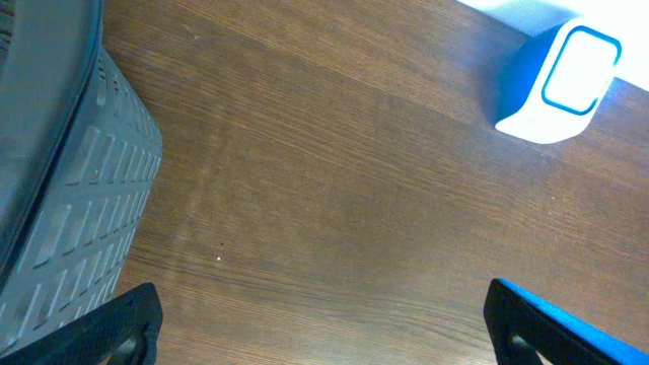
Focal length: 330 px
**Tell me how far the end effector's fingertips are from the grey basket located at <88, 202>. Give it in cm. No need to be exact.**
14 cm

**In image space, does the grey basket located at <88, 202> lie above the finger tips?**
yes

